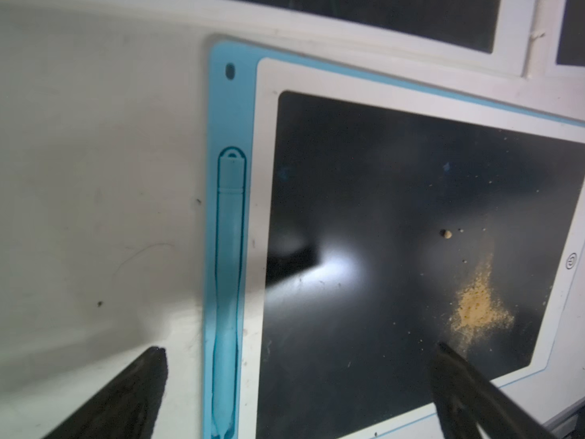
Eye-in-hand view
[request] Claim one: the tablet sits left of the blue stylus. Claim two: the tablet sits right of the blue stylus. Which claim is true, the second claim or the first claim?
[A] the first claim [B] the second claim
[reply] B
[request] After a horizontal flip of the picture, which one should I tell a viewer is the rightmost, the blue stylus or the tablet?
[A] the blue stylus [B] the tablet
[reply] A
